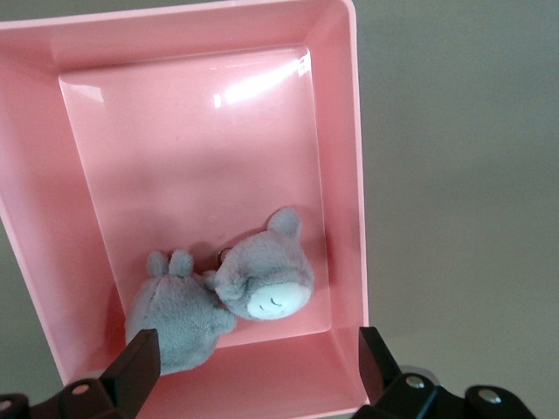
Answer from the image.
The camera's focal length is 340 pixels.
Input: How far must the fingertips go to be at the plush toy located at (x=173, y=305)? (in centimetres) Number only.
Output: 15.7
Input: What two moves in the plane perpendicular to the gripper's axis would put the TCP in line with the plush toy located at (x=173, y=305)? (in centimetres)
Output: left: 8.3, down: 3.8
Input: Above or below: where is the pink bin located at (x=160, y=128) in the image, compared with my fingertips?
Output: above
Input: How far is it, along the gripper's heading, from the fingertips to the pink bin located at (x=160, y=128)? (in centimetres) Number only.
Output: 15.3
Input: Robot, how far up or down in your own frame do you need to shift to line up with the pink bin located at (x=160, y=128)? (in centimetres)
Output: up: 11.6
